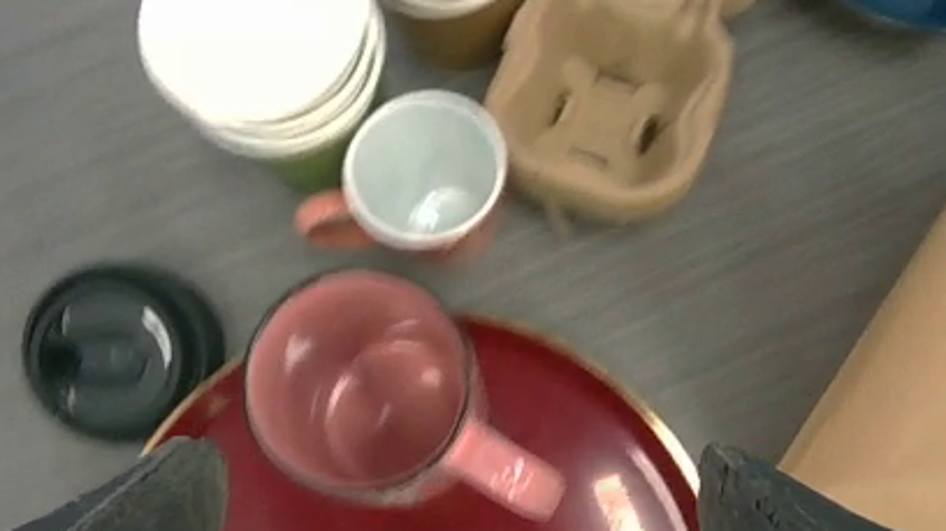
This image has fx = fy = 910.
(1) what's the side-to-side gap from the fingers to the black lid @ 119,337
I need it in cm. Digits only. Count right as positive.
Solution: -16.5
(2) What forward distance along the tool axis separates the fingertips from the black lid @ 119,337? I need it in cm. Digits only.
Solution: 19.7
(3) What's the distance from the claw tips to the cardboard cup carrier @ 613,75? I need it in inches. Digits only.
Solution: 13.9
